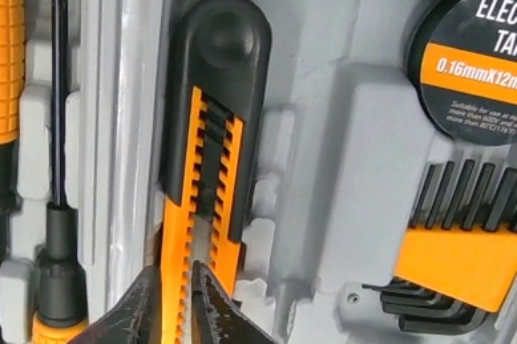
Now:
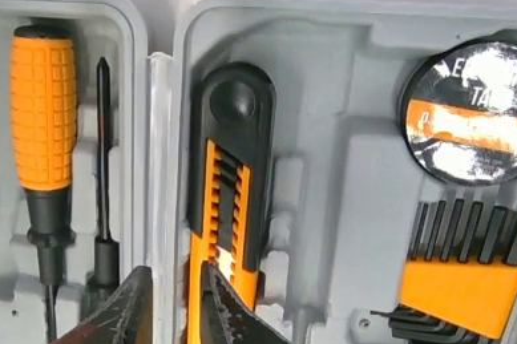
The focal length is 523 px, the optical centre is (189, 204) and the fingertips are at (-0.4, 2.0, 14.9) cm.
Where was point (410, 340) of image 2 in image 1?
[401, 315]
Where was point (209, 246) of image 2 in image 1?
[188, 215]
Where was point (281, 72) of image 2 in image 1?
[276, 6]
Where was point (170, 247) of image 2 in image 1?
[140, 216]
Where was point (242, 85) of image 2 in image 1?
[239, 19]
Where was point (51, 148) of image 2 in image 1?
out of view
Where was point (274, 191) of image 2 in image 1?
[260, 150]
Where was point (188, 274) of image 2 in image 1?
[160, 246]
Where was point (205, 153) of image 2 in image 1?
[188, 102]
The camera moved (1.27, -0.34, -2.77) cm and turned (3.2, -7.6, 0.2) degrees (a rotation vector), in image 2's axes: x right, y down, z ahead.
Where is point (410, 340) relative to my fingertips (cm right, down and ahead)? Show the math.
Match in image 1: (401, 315)
Lens distortion: small
Corrected for the turn = (401, 315) rotated by (-3.2, 7.6, -0.2) degrees = (491, 354)
Shift in x = 491 − 410 = 81 px
Pixels from centre = 491 − 189 = 302 px
Depth = (focal length × move right − pixels from centre × move ahead) ÷ shift = (523 × 1.27 − 302 × (-2.77)) ÷ 81 = (664.21 − (-836.54)) ÷ 81 = 1500.75 ÷ 81 = 18.5 cm
Right of the camera = (x − centre x) × depth ÷ focal length = (410 − 189) × 18.5 ÷ 523 = 7.8 cm
Down from the camera = (y − centre y) × depth ÷ focal length = (340 − 204) × 18.5 ÷ 523 = 4.8 cm
Offset = (right, down, depth) − fingertips = (7.8, 4.8, 18.5) − (-0.4, 2.0, 14.9) = (8.2, 2.8, 3.6) cm
Between the fingers? no
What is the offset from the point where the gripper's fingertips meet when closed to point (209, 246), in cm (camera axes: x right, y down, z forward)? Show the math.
Match in image 1: (188, 215)
Lens distortion: small
Corrected for the turn = (188, 215) rotated by (-3.2, 7.6, -0.2) degrees = (258, 244)
Shift in x = 258 − 209 = 49 px
Pixels from centre = 258 − 189 = 69 px
Depth = (focal length × move right − pixels from centre × move ahead) ÷ shift = (523 × 1.27 − 69 × (-2.77)) ÷ 49 = (664.21 − (-191.13)) ÷ 49 = 855.34 ÷ 49 = 17.5 cm
Right of the camera = (x − centre x) × depth ÷ focal length = (209 − 189) × 17.5 ÷ 523 = 0.7 cm
Down from the camera = (y − centre y) × depth ÷ focal length = (246 − 204) × 17.5 ÷ 523 = 1.4 cm
Offset = (right, down, depth) − fingertips = (0.7, 1.4, 17.5) − (-0.4, 2.0, 14.9) = (1.1, -0.6, 2.6) cm
Between the fingers? no
